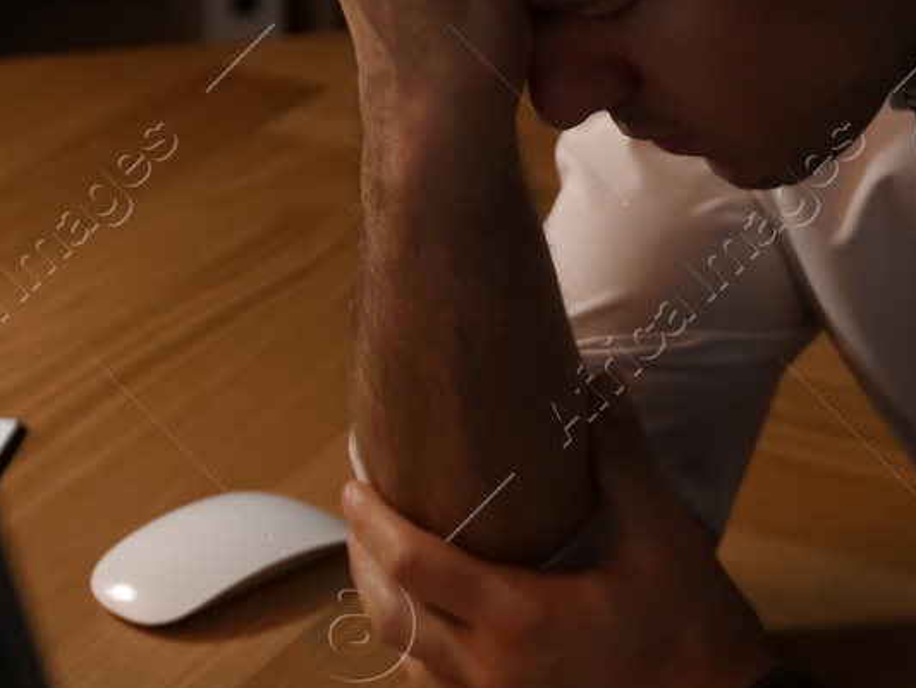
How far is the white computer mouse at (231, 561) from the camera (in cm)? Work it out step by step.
Endpoints: (98, 602), (309, 504)
Real size ~ 12.3 cm
Apparent size = sqrt((309 - 98)**2 + (602 - 504)**2) = 233 px
Focal length ~ 2130 px
Depth = focal length * real size / apparent size = 2130 * 12.3 / 233 = 112.4 cm
